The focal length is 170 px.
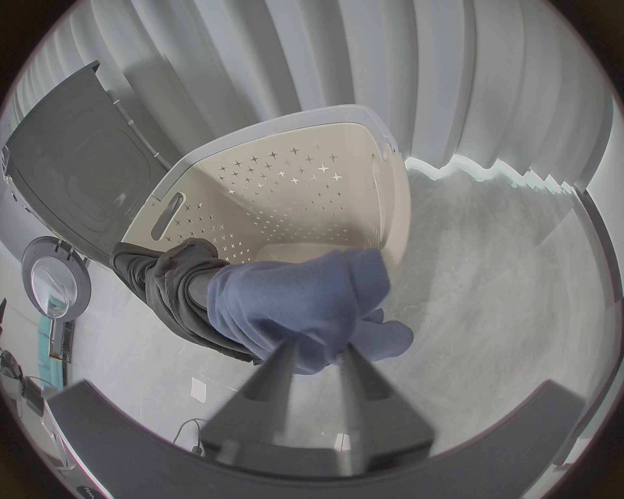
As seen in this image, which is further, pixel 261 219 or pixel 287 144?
pixel 261 219

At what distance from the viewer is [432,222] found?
46.0 cm

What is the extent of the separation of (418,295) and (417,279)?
0.042 metres

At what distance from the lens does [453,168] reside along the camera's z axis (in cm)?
54.6

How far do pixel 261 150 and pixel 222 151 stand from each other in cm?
8.4

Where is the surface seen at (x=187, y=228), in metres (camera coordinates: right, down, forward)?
(-0.269, -0.044, 0.310)

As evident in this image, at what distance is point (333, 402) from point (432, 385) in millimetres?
226

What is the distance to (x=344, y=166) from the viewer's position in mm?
262

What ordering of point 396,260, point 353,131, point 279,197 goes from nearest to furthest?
point 396,260 < point 353,131 < point 279,197

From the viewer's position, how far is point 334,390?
309mm

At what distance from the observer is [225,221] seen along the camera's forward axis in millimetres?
401

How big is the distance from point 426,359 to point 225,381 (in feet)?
1.711

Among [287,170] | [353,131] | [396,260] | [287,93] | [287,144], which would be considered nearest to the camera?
[396,260]

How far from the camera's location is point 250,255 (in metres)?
0.509

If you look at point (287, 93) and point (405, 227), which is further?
point (287, 93)

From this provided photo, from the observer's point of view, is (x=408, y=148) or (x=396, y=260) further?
(x=408, y=148)

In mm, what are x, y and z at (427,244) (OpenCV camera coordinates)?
(330, -12, 429)

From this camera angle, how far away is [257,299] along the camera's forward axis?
7.7cm

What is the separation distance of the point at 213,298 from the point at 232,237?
0.365 m

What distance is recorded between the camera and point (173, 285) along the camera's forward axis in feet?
0.402

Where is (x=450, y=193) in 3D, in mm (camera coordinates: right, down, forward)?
(501, -203, 494)

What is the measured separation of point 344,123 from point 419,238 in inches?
15.42

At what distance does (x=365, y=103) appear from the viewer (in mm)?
429
